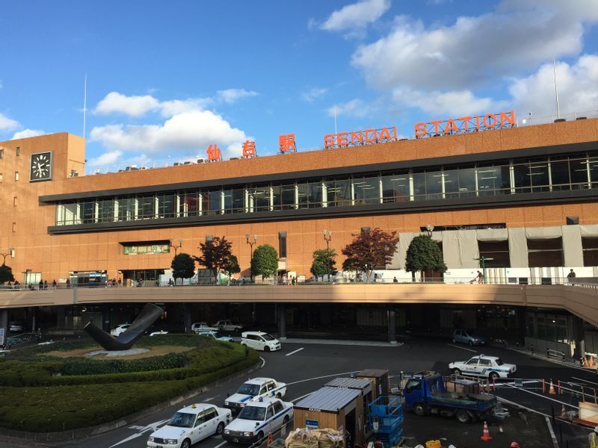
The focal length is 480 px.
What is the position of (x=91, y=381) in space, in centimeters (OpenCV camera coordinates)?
(-1230, 938, 2834)

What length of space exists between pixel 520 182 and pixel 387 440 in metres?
45.8

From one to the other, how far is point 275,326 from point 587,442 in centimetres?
4648

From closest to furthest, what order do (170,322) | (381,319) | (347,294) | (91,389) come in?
(91,389) → (347,294) → (381,319) → (170,322)

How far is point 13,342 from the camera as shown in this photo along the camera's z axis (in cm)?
5309

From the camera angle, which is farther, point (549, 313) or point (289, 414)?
point (549, 313)

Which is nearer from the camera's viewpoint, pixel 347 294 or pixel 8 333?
pixel 347 294

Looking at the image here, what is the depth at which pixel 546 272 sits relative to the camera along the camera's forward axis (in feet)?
152

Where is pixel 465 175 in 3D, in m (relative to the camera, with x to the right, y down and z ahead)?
(20.20, -5.85, 58.03)

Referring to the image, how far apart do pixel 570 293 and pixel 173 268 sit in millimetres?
46533

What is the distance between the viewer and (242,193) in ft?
226

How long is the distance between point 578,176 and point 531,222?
7073 millimetres

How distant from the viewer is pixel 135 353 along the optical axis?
35156 millimetres

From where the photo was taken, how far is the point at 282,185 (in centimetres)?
6681

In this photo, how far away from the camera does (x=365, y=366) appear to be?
3488cm

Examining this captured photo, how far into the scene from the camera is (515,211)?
5541 cm

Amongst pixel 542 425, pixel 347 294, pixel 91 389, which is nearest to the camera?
pixel 542 425

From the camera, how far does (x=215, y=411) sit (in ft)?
71.0

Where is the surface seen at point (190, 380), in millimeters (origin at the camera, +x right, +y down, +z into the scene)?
(-6508, 9370, 28594)

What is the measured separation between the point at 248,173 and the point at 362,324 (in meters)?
26.4

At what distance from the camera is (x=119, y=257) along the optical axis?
248 ft

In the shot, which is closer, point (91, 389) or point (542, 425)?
point (542, 425)

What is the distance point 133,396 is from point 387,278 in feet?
101
